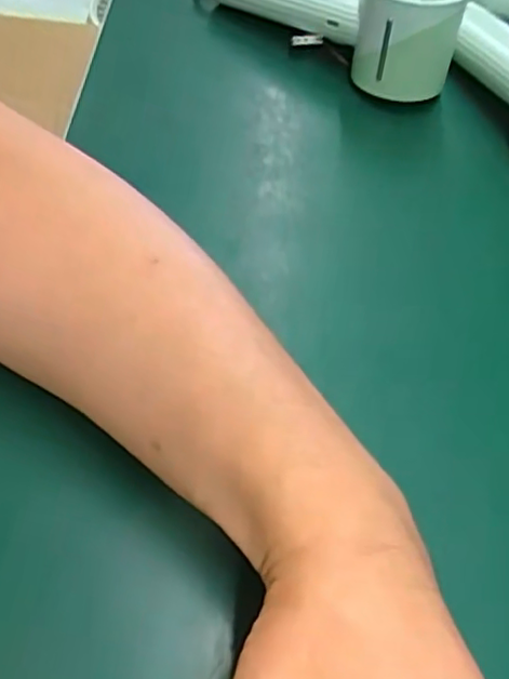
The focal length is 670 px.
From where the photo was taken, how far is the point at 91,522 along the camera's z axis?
0.268 meters

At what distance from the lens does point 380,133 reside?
1.421 feet

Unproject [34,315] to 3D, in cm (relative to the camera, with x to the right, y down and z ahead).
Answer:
(-8.3, -0.9, 25.1)

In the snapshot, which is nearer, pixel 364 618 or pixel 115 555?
pixel 364 618

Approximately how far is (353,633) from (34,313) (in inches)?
6.30

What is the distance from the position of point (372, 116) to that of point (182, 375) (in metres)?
0.286

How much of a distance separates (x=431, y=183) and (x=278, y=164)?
91 mm

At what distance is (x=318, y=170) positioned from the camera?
405mm

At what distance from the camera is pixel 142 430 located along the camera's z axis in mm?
238

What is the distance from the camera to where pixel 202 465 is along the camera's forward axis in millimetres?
222

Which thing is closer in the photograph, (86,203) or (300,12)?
(86,203)

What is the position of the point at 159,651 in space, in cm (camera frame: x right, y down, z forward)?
(-3.6, 11.8, 24.4)

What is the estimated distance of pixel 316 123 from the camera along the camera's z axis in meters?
0.436

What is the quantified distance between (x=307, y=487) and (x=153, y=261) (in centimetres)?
10.1

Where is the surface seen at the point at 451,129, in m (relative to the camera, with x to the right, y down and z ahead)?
(0.128, -0.136, 0.445)

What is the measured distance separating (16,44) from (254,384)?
1.330ft

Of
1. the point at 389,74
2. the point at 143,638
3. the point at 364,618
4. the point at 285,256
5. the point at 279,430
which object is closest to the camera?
the point at 364,618

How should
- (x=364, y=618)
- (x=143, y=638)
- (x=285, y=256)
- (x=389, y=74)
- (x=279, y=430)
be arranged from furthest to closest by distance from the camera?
(x=389, y=74) > (x=285, y=256) > (x=143, y=638) > (x=279, y=430) > (x=364, y=618)

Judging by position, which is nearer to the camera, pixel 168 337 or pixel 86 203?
pixel 168 337

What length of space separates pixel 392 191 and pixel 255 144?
9.0 cm

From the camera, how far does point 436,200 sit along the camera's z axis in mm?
386

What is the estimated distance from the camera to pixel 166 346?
0.765 ft

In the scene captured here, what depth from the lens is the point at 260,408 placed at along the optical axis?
0.726ft
